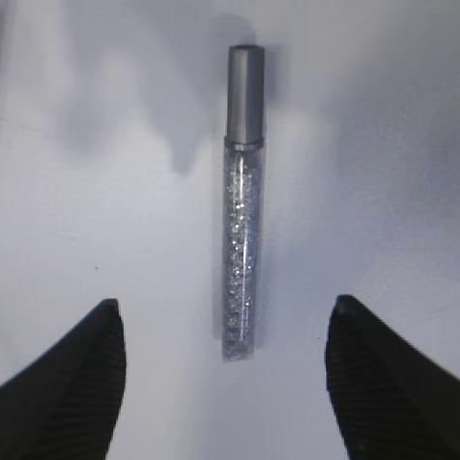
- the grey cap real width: 0.5 in
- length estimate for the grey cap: 1.2 in
